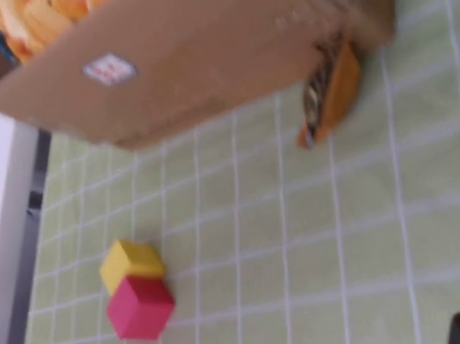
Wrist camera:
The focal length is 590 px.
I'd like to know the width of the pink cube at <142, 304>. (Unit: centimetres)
5.2 cm or so.
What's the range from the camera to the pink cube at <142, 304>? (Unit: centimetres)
The pink cube at <142, 304> sits about 45.9 cm away.
